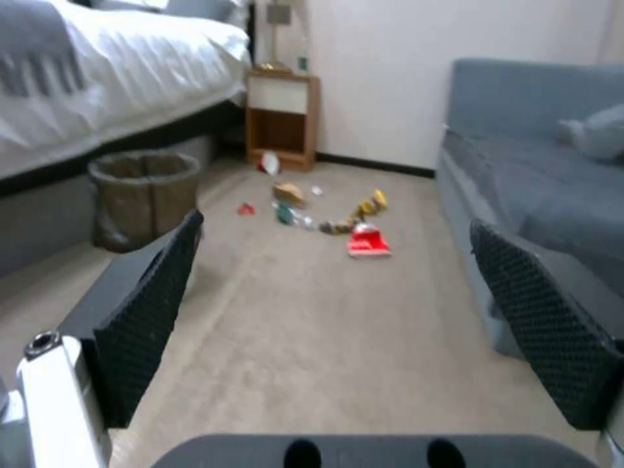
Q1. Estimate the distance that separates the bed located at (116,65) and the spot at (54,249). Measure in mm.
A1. Roughly 455 millimeters

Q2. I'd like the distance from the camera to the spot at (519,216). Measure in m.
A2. Roughly 0.624 meters

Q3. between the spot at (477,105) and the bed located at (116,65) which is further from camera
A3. The spot at (477,105)

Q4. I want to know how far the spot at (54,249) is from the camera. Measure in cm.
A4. Roughly 93.9 centimeters

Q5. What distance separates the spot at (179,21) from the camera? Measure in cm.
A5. Roughly 137.5 centimeters

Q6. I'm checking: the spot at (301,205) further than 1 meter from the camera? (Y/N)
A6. Y

